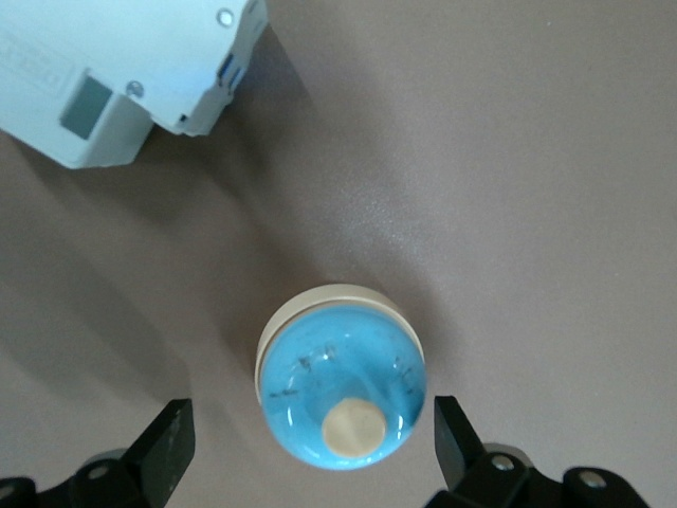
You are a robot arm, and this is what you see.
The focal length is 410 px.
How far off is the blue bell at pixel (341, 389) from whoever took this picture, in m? Maybe 0.123 metres.
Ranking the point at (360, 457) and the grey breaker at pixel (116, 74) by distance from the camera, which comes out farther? The point at (360, 457), I'd say.
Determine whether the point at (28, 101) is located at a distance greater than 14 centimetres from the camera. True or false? false
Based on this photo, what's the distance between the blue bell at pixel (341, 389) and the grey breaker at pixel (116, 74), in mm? Roughly 103 millimetres.
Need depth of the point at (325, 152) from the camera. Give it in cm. About 14.2 centimetres from the camera.
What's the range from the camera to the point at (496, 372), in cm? Approximately 17.1 centimetres.
